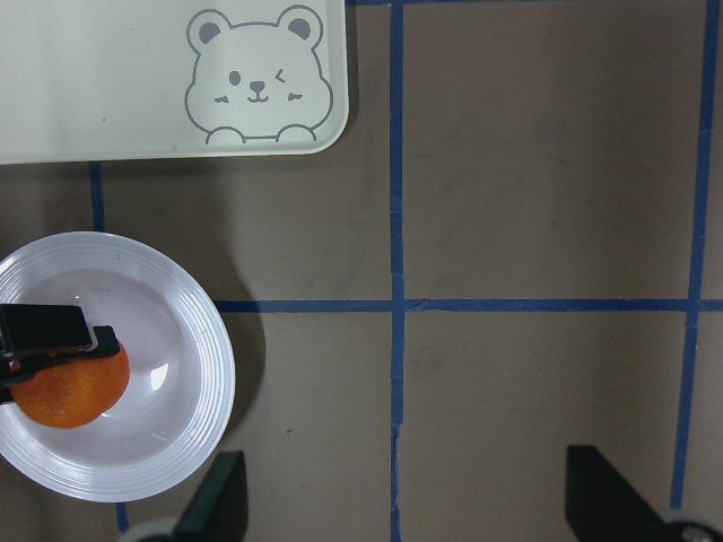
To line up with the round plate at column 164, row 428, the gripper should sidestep left.
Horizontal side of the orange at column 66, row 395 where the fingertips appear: right
